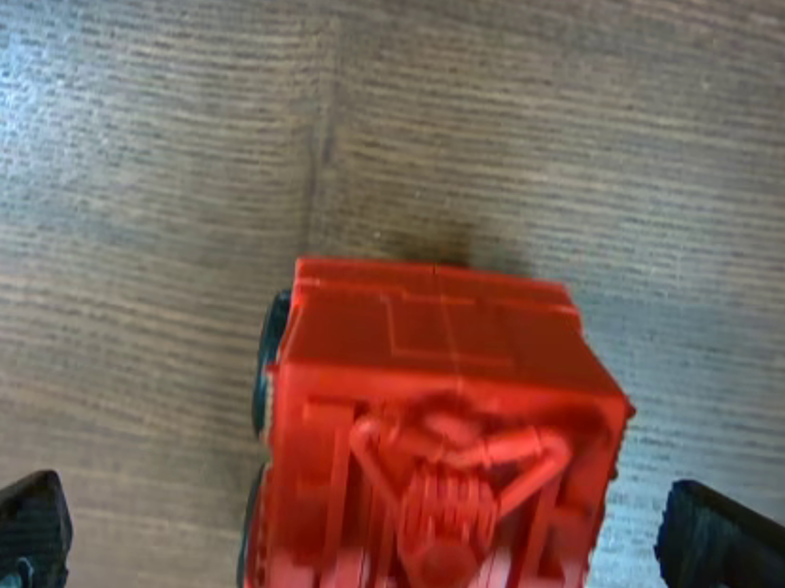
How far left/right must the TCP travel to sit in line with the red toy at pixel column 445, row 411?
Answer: 0.009 metres right
